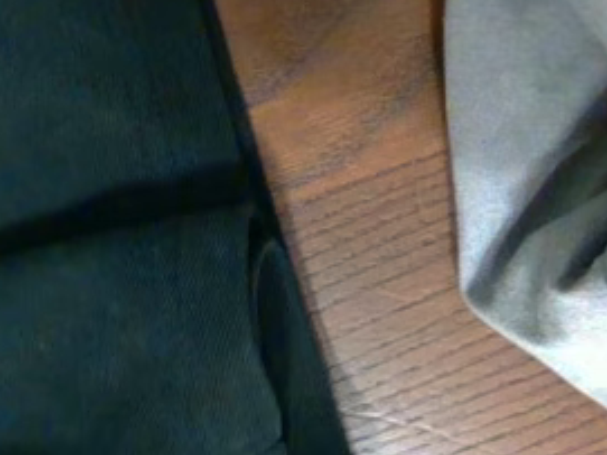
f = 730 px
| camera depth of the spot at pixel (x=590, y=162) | 152mm |
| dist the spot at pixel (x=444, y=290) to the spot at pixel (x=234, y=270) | 48mm |
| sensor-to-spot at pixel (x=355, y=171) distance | 161mm |
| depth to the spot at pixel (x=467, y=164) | 156mm |
